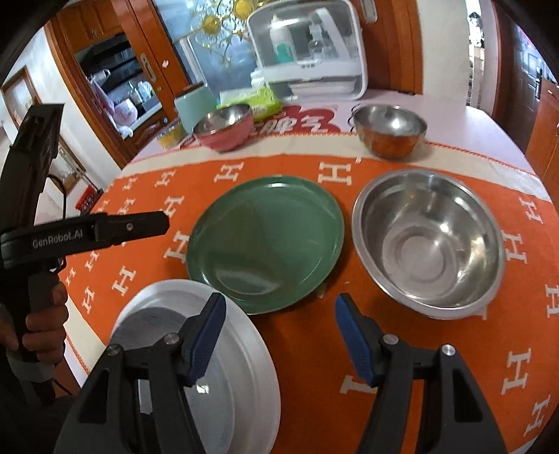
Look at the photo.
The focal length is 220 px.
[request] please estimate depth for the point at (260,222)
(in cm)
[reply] 24.5
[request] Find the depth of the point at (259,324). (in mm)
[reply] 184
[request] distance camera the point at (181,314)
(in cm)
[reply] 16.9
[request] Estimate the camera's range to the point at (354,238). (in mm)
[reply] 156
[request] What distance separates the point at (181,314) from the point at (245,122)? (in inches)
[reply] 12.6
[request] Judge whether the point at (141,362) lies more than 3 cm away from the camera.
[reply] yes
